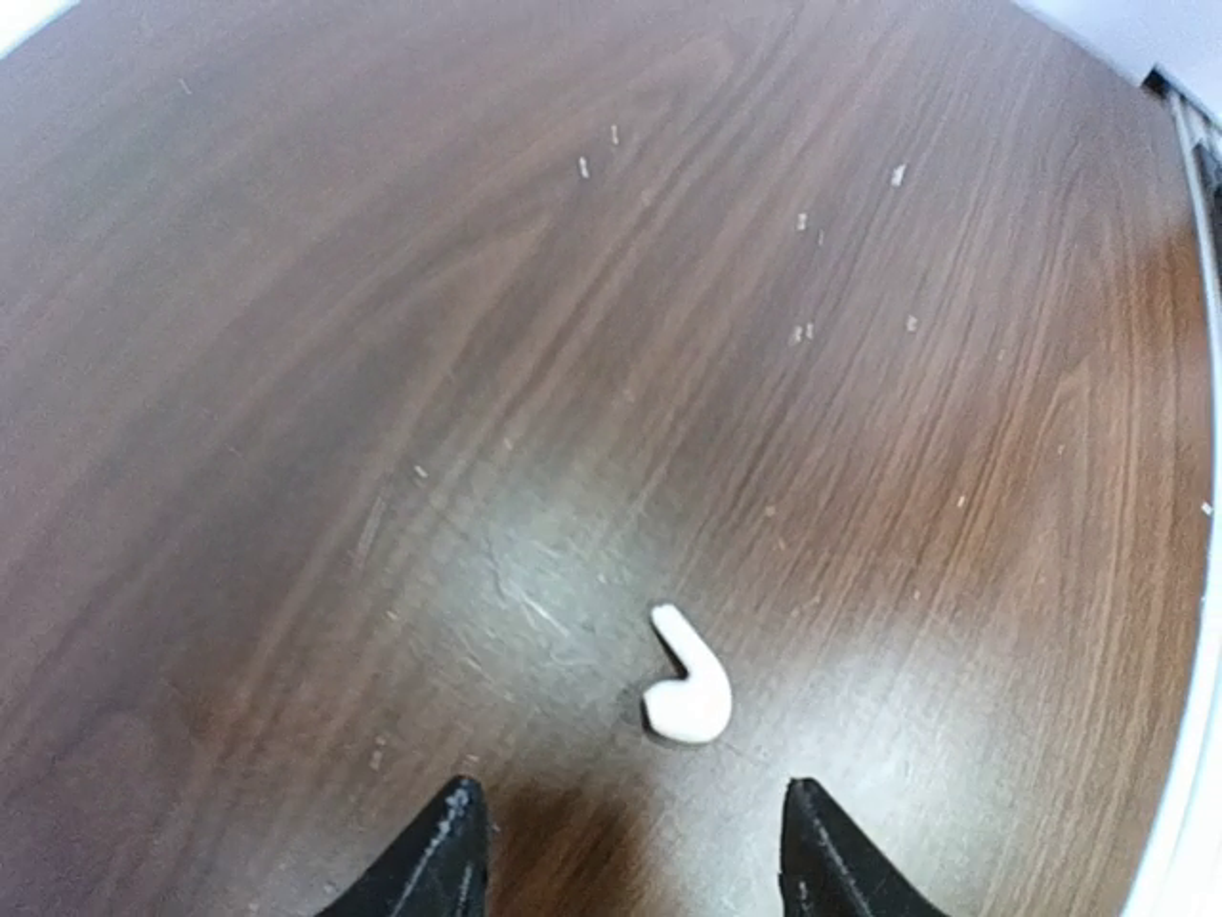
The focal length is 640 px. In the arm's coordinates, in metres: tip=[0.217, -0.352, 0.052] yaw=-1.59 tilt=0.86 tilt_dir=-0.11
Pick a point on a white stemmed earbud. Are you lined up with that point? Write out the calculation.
White stemmed earbud: pixel (684, 707)
Spot straight below the gripper: (612, 795)
Offset right in the image ≈ 0.016 m
Offset up in the image ≈ 0.020 m
Image right, in the arm's axes = (cos(yaw), sin(yaw)) = (cos(-1.59), sin(-1.59)) = (-0.019, -1.000)
Image up, in the arm's axes = (-sin(yaw), cos(yaw)) = (1.000, -0.019)
Move = offset right × image right + offset up × image up = 0.016 × (-0.019, -1.000) + 0.020 × (1.000, -0.019) = (0.020, -0.016) m
New position = tip + move = (0.217, -0.352) + (0.020, -0.016) = (0.237, -0.368) m
Distance to move = √(0.020² + (-0.016)²) = 0.026 m
Lined up (within 0.02 m)? 0.026 ≥ 0.02, so no
